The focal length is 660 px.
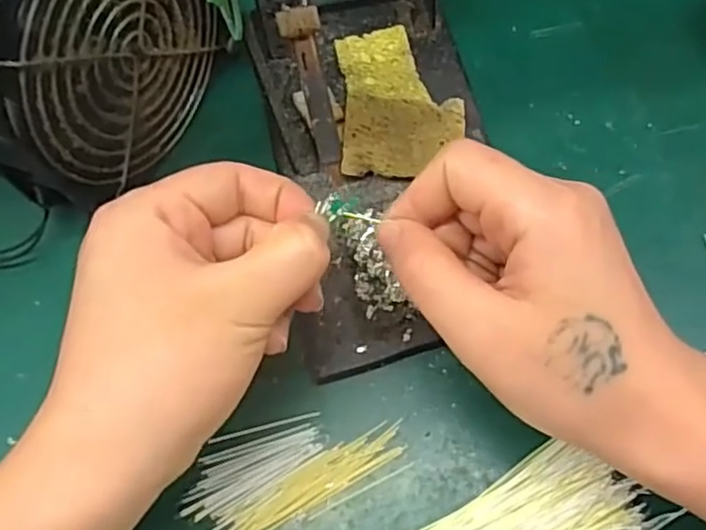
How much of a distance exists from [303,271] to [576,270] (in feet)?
0.27

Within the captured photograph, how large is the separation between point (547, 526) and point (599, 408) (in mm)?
77

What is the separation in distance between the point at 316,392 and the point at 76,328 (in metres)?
0.10

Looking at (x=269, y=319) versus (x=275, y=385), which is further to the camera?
(x=275, y=385)

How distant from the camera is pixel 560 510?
249 mm

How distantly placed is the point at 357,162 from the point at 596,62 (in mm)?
144

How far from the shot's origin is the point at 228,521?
26.8 cm

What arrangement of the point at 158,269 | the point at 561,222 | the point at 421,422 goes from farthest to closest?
the point at 421,422 → the point at 158,269 → the point at 561,222

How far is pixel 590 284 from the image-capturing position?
0.19m

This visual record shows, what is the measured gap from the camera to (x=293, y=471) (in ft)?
0.90

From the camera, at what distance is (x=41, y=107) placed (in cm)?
24.7

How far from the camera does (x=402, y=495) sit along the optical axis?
266mm

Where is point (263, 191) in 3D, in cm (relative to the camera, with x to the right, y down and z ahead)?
(-3.0, -2.6, 23.7)

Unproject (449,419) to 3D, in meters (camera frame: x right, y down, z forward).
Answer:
(0.040, 0.062, 0.274)

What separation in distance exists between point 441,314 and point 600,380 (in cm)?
5.1

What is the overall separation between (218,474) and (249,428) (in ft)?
0.06

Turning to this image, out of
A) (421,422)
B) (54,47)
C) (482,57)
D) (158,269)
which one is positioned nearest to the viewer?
(158,269)

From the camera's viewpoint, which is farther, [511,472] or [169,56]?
[169,56]

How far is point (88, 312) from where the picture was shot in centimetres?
21.2

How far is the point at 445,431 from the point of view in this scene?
27.2cm

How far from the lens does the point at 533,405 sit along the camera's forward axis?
0.20m

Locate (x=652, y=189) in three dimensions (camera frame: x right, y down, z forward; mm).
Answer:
(144, -36, 299)
